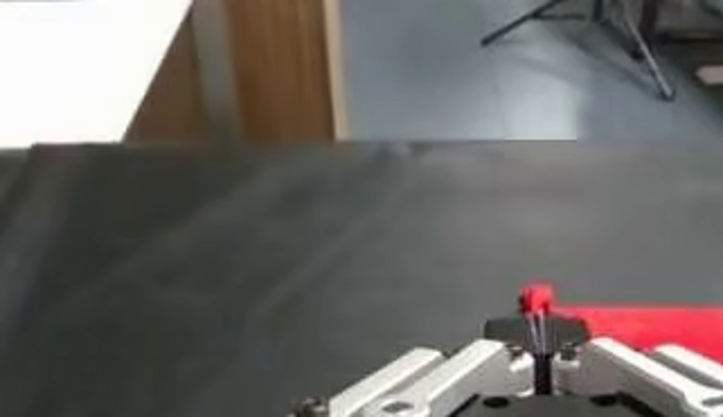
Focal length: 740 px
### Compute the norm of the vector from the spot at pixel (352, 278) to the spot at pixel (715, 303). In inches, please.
7.4 inches.

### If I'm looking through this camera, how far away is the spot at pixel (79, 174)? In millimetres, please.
466 millimetres.

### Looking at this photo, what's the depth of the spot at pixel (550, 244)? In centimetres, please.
40.2 centimetres.

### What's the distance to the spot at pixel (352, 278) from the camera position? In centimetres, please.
39.0 centimetres.

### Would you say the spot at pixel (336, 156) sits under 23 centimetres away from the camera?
No.

